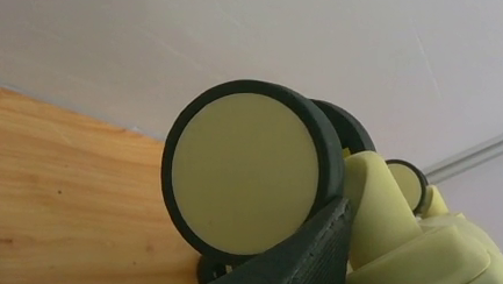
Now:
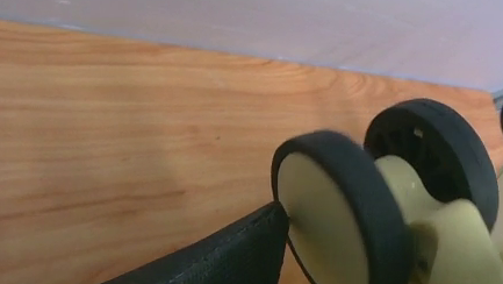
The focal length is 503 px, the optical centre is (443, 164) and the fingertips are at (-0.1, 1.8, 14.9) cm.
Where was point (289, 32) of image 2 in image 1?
[152, 97]
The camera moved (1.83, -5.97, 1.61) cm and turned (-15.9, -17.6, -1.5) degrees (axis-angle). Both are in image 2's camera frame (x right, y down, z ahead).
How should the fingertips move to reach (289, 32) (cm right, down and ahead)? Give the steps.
Match in image 1: (152, 97)
Lens distortion: small
With the camera's turn undone = (152, 97) rotated by (15.9, 17.6, 1.5) degrees = (322, -43)
Parallax in y = -43 - 32 = -75 px
Pixels from centre = -43 - 164 = -207 px
Depth = (focal length * move down - pixels from centre * move ahead) / parallax = (503 * (-5.97) - (-207) * 1.61) / (-75) = (-3002.91 - (-333.27)) / (-75) = -2669.64 / (-75) = 35.6 cm
Right of the camera = (x - centre x) * depth / focal length = (289 - 443) * 35.6 / 503 = -10.9 cm
Down from the camera = (y - centre y) * depth / focal length = (32 - 164) * 35.6 / 503 = -9.3 cm
From the fingertips = (right, down, depth) - fingertips = (-10.9, -9.3, 35.6) - (-0.1, 1.8, 14.9) = (-10.8, -11.1, 20.7) cm
Would closing now pinch that exact spot? no
